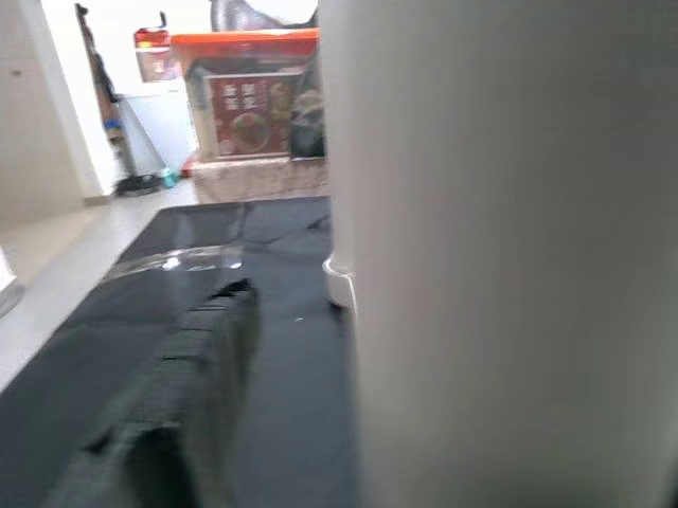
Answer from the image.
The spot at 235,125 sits 1.06m from the camera.
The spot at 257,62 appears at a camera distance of 1.02m.
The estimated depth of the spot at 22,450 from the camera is 0.27m.
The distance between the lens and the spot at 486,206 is 0.07m.
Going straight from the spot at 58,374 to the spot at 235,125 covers 0.84m.
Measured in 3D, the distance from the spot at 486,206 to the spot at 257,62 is 1.08m.
